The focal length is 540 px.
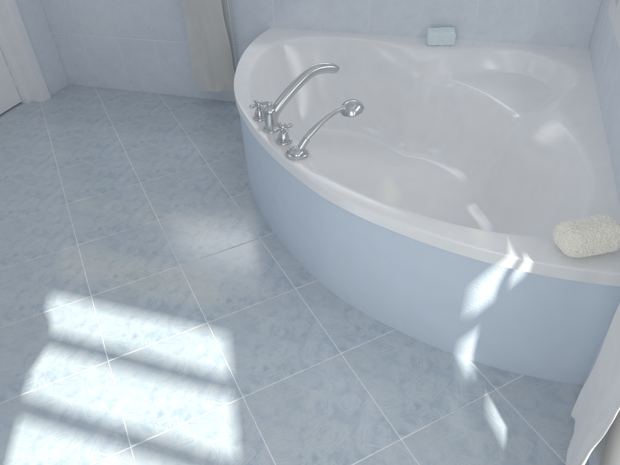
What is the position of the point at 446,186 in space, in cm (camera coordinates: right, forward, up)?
(60, 236, 20)

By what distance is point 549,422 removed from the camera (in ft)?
4.87

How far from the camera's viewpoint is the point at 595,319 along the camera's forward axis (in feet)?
4.62

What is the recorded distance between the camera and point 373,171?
2.49 metres

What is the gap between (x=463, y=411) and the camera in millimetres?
1523

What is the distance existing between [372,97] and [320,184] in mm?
1191

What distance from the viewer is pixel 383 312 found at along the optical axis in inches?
69.3

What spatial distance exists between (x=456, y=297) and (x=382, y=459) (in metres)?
0.49

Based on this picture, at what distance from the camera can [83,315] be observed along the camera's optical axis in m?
1.88

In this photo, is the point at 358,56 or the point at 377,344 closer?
the point at 377,344

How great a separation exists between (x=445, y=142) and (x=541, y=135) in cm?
58

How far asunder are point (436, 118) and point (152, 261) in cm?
143

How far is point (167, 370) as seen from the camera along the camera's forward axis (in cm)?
168

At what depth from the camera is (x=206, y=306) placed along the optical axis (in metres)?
1.89

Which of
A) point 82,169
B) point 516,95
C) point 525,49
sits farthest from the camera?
point 82,169

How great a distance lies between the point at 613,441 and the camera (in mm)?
1150

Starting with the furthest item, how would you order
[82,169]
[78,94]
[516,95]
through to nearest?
[78,94]
[82,169]
[516,95]

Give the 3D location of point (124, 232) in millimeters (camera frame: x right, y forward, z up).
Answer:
(-775, 2243, 1)

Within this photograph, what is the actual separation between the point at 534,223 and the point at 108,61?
2.68m

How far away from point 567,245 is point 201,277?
4.10 ft

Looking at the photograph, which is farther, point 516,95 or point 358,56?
point 358,56

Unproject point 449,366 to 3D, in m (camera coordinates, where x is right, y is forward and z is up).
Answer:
(0.43, 1.65, -0.41)

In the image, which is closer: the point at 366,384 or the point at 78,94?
the point at 366,384
